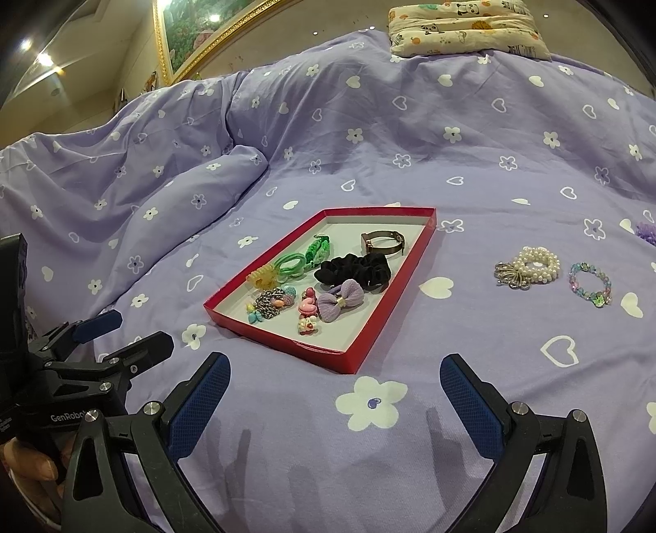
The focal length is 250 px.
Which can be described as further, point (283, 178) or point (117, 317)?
point (283, 178)

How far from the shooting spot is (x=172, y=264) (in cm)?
49.8

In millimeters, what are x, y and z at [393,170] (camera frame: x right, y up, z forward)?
(136, 249, 520)

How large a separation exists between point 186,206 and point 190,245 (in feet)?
0.40

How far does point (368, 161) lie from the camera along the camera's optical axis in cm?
54.9

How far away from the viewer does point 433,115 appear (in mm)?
459

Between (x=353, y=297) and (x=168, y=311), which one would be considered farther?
(x=168, y=311)

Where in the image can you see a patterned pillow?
(468,27)

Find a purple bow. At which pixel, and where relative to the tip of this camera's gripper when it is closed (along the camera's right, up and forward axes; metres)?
(340,303), offset (0.006, 0.014, 0.118)

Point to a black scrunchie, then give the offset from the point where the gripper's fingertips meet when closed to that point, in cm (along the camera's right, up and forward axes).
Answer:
[355,269], offset (2.4, 5.0, 14.9)

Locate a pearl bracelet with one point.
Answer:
(529, 267)

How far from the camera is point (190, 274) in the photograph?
1.410 ft

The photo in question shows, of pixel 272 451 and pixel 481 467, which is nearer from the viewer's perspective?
pixel 481 467

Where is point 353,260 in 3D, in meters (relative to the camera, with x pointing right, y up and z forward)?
(0.025, 0.024, 0.302)

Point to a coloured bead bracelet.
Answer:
[591, 282]

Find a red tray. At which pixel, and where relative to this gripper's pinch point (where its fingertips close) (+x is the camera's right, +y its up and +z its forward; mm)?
(393, 295), offset (55, 23, 101)

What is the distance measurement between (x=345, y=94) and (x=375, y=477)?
0.72 meters

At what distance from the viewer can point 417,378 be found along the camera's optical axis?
0.16 m

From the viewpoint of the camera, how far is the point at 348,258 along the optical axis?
0.31 metres

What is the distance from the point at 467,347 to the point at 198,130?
105.4 cm

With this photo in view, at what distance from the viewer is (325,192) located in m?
0.57

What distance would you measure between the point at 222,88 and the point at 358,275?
1.01 m

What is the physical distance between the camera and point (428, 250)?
12.14 inches
